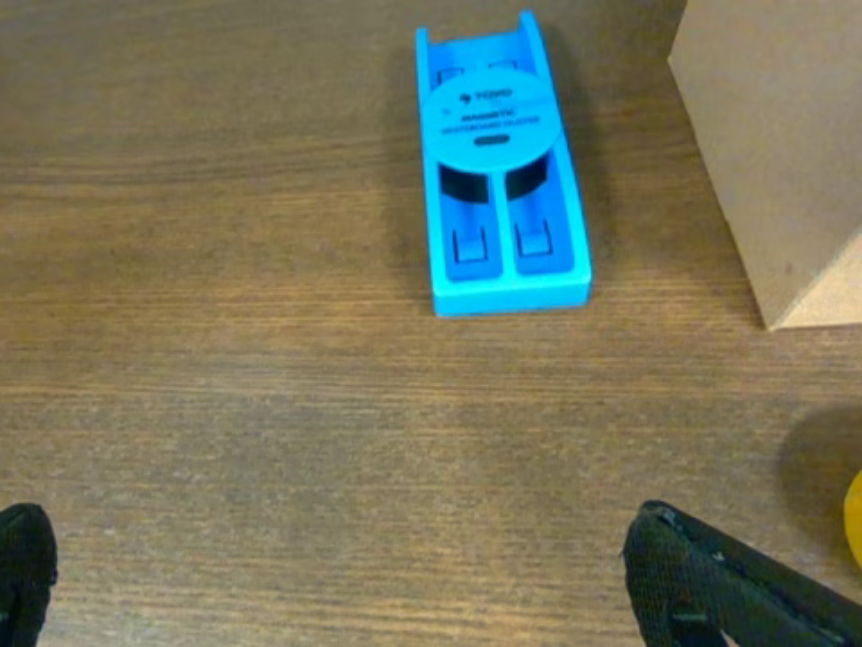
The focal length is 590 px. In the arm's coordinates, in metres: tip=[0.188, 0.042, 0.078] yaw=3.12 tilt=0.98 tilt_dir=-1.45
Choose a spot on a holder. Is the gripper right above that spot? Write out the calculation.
Holder: at (500, 171)
Where the gripper would land: (406, 586)
Gap right in the image ≈ 0.041 m
Gap up in the image ≈ 0.133 m
Image right, in the arm's axes = (cos(yaw), sin(yaw)) = (cos(3.12), sin(3.12)) = (-1.000, 0.022)
Image up, in the arm's axes = (-sin(yaw), cos(yaw)) = (-0.022, -1.000)
Move = gap right × image right + gap up × image up = 0.041 × (-1.000, 0.022) + 0.133 × (-0.022, -1.000) = (-0.044, -0.132) m
Goal = tip + move = (0.188, 0.042) + (-0.044, -0.132) = (0.144, -0.090) m
Distance to move = √((-0.044)² + (-0.132)²) = 0.139 m
Lined up (within 0.02 m)? 0.139 ≥ 0.02, so no
